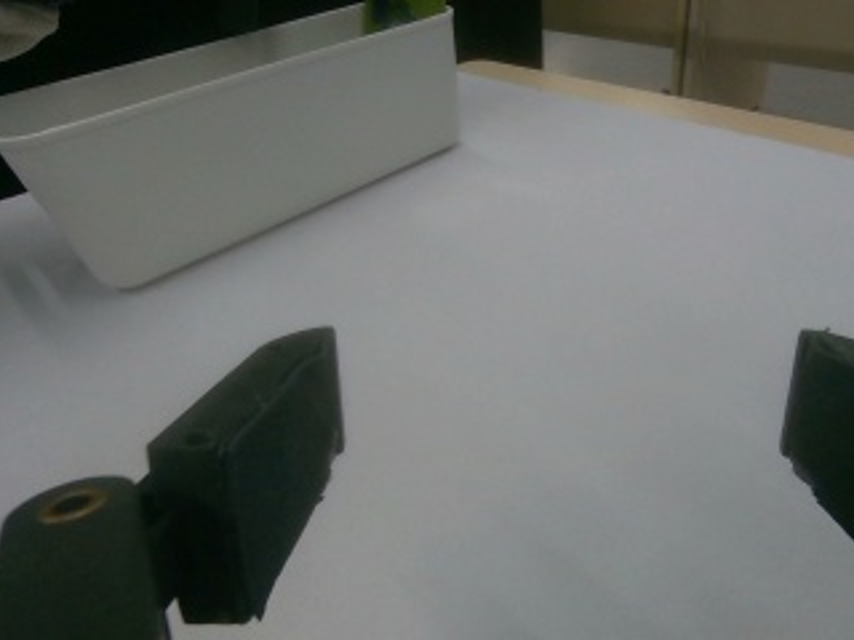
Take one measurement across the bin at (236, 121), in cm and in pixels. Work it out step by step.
Real size: about 25.6 cm
Edges: (35, 199), (454, 91)
Size in the image = sqrt((454 - 35)^2 + (199 - 91)^2) = 433 px
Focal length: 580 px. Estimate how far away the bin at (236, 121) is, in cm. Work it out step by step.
Distance from the camera = focal length * real size / size in the image = 580 * 25.6 / 433 = 34.3 cm
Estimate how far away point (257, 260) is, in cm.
34.8
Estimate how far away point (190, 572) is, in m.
0.065
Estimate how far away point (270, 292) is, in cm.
32.0
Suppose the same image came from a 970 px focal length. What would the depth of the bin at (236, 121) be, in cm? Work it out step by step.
Distance from the camera = focal length * real size / size in the image = 970 * 25.6 / 433 = 57.3 cm
